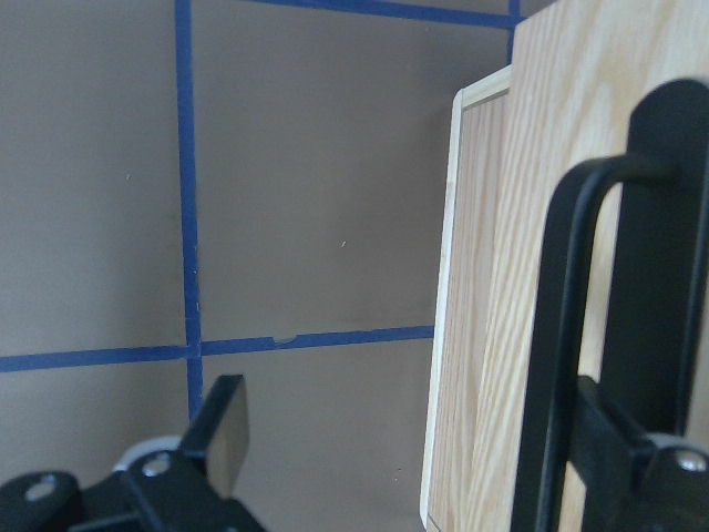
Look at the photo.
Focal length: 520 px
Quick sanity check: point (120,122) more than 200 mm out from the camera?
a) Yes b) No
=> a) Yes
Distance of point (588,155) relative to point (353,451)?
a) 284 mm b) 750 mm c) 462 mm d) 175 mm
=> a) 284 mm
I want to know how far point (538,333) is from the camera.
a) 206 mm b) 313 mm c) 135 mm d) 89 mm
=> c) 135 mm
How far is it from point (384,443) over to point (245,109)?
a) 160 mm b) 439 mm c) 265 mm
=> c) 265 mm
